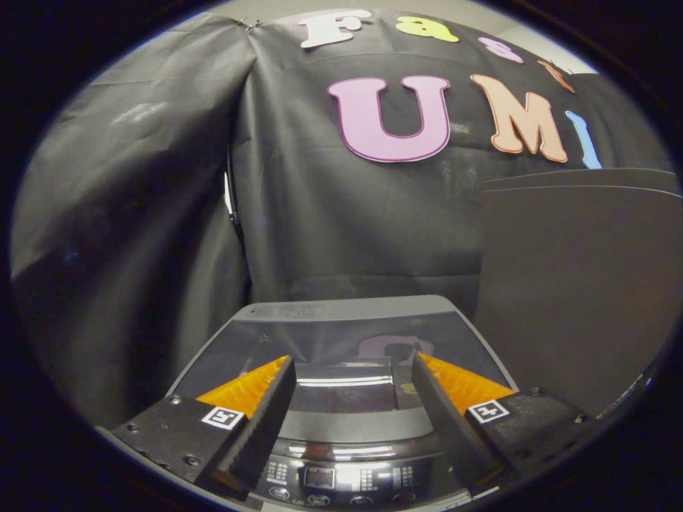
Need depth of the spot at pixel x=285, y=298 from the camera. About 56.2 centimeters
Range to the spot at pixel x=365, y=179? About 48.0 centimeters
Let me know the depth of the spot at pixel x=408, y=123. About 43.8 centimeters
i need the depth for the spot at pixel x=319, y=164 About 47.9 centimeters
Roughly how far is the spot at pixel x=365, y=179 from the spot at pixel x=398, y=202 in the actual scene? About 9.1 centimeters
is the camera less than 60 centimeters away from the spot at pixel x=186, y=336 Yes
